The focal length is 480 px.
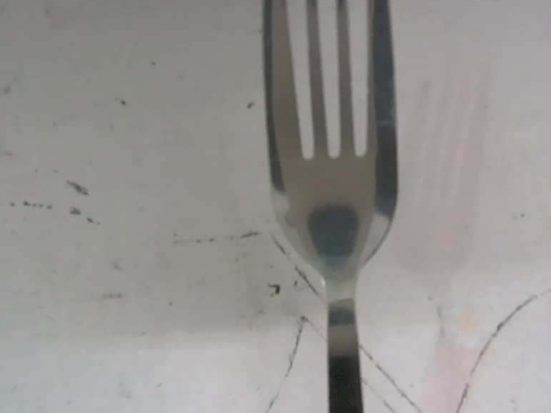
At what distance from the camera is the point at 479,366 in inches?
4.99

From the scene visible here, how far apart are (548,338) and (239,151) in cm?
9.9

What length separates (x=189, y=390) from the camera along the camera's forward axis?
13.8cm

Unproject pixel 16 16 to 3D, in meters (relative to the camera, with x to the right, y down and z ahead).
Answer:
(-0.063, -0.044, 0.137)

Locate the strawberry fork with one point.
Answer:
(335, 199)

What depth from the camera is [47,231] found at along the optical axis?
0.140 metres

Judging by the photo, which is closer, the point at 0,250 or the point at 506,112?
the point at 506,112

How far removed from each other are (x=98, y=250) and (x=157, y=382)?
0.124ft

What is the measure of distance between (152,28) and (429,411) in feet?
0.401

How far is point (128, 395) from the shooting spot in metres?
0.140

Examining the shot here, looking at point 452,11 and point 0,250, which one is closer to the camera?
point 452,11

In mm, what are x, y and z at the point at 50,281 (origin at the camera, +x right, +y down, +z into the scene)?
(-59, 20, 141)

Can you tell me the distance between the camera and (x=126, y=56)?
13.4 centimetres

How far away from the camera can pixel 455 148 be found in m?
0.124

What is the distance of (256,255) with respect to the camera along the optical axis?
0.437ft

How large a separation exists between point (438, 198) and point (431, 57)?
0.113 ft

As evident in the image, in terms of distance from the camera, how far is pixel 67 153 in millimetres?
138

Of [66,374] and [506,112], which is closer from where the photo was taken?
[506,112]
